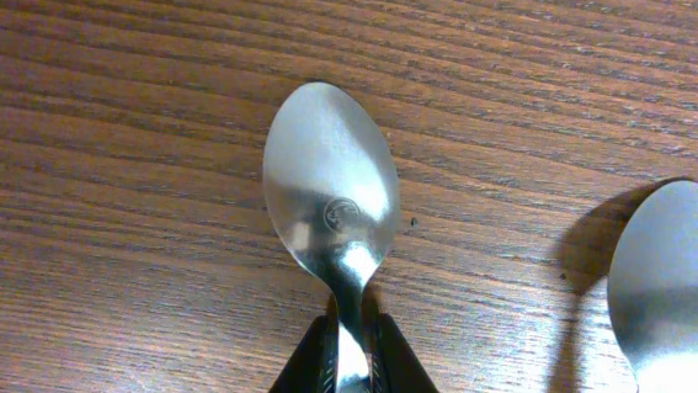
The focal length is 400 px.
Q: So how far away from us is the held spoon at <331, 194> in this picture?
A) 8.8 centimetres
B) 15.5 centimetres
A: A
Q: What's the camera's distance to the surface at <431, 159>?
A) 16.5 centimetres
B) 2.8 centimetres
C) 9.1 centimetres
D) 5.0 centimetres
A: C
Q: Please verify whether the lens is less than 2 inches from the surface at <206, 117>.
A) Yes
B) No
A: B
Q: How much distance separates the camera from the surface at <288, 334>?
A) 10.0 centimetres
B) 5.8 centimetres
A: A
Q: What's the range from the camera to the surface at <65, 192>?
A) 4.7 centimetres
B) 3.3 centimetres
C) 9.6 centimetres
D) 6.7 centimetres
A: C
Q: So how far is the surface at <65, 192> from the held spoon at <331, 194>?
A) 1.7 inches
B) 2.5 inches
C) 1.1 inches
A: B
